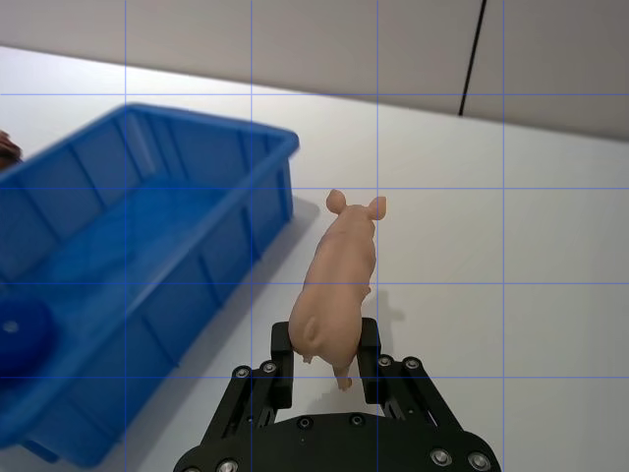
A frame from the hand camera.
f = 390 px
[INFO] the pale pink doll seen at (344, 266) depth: 0.16 m.
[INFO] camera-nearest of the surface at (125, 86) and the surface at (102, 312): The surface at (102, 312).
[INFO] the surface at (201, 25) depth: 0.51 m.
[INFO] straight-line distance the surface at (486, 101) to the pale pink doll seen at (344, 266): 0.35 m.
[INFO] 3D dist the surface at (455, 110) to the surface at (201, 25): 0.35 m.
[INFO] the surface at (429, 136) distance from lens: 0.41 m.
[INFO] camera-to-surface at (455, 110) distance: 0.44 m.
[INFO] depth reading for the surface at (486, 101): 0.42 m.
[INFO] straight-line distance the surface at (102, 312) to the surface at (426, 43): 0.40 m.
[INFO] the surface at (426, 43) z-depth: 0.41 m.
